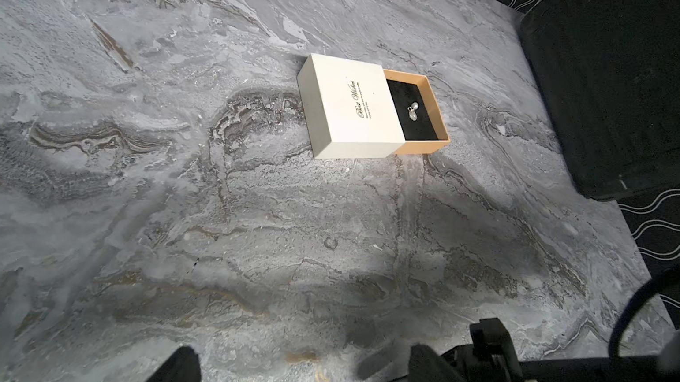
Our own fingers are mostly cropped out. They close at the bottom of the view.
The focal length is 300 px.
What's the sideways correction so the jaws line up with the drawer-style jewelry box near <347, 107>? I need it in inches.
Right: 1.6 inches
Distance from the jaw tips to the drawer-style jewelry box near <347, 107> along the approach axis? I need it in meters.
0.233 meters
